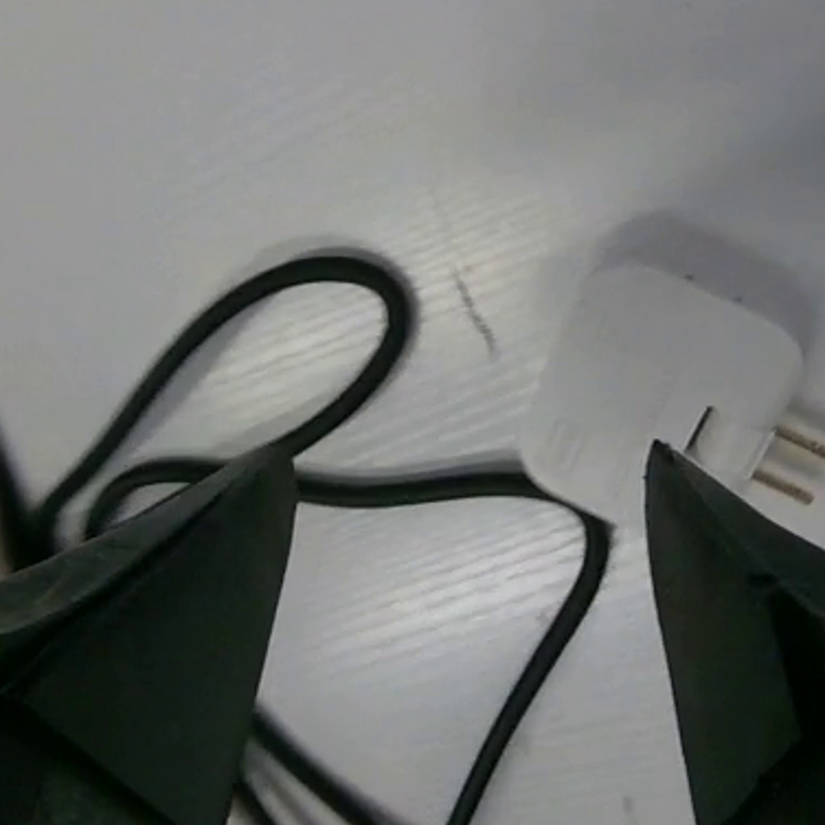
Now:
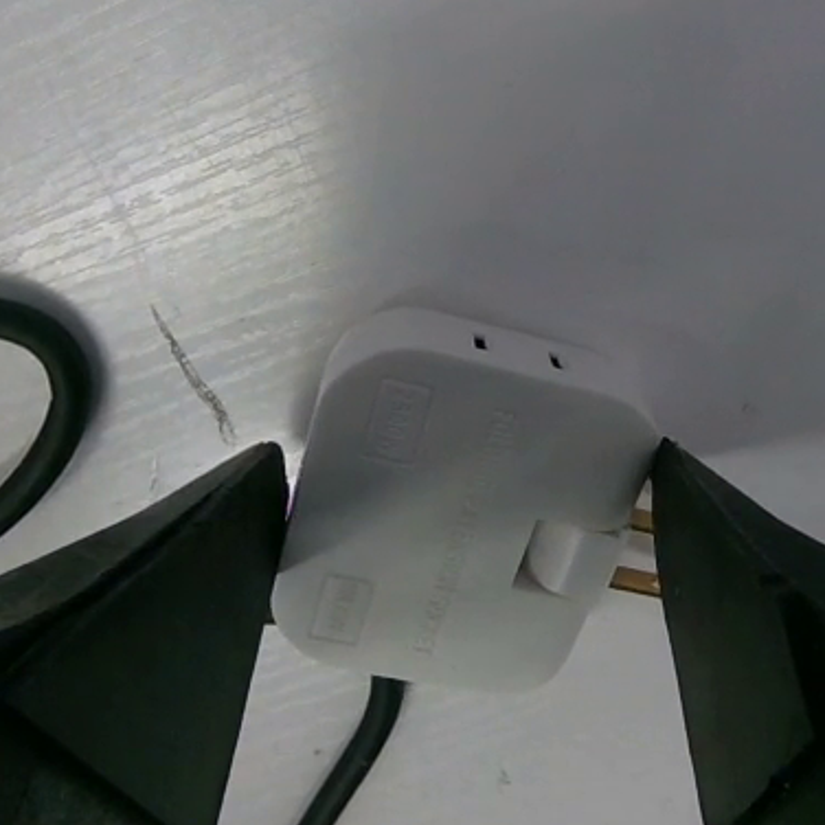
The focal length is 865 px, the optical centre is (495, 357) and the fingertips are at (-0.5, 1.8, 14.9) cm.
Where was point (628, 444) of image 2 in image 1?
[781, 363]
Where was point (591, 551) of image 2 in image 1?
[742, 442]
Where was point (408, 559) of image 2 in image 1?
[614, 419]
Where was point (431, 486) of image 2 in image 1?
[635, 370]
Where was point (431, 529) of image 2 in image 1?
[632, 403]
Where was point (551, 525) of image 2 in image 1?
[718, 413]
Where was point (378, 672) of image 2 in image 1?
[589, 509]
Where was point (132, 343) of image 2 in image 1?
[438, 290]
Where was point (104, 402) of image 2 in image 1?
[416, 330]
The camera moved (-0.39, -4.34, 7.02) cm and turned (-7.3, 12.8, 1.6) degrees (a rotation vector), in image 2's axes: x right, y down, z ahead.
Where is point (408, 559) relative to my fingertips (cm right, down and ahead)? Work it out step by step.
Match in image 1: (614, 419)
Lens distortion: small
Corrected for the turn = (614, 419) rotated by (7.3, -12.8, -1.6) degrees = (420, 308)
Disparity in y = 308 - 559 = -251 px
Pixels from centre = 308 - 357 = -49 px
Depth = (focal length × move down - pixels from centre × move ahead) / disparity = (865 × (-4.34) - (-49) × 7.02) / (-251) = (-3754.1 - (-343.98)) / (-251) = -3410.12 / (-251) = 13.6 cm
Right of the camera = (x - centre x) × depth / focal length = (408 - 495) × 13.6 / 865 = -1.4 cm
Down from the camera = (y - centre y) × depth / focal length = (559 - 357) × 13.6 / 865 = 3.2 cm
From the fingertips = (right, down, depth) - fingertips = (-1.4, 3.2, 13.6) - (-0.5, 1.8, 14.9) = (-0.9, 1.4, -1.3) cm
If I closed now, would that point be between the fingertips? yes
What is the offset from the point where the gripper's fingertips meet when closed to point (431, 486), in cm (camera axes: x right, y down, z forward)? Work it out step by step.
Match in image 1: (635, 370)
Lens distortion: small
Corrected for the turn = (635, 370) rotated by (7.3, -12.8, -1.6) degrees = (439, 258)
Disparity in y = 258 - 486 = -228 px
Pixels from centre = 258 - 357 = -99 px
Depth = (focal length × move down - pixels from centre × move ahead) / disparity = (865 × (-4.34) - (-99) × 7.02) / (-228) = (-3754.1 - (-694.98)) / (-228) = -3059.12 / (-228) = 13.4 cm
Right of the camera = (x - centre x) × depth / focal length = (431 - 495) × 13.4 / 865 = -1.0 cm
Down from the camera = (y - centre y) × depth / focal length = (486 - 357) × 13.4 / 865 = 2.0 cm
From the fingertips = (right, down, depth) - fingertips = (-1.0, 2.0, 13.4) - (-0.5, 1.8, 14.9) = (-0.5, 0.2, -1.5) cm
If I closed now, would that point be between the fingertips? maybe
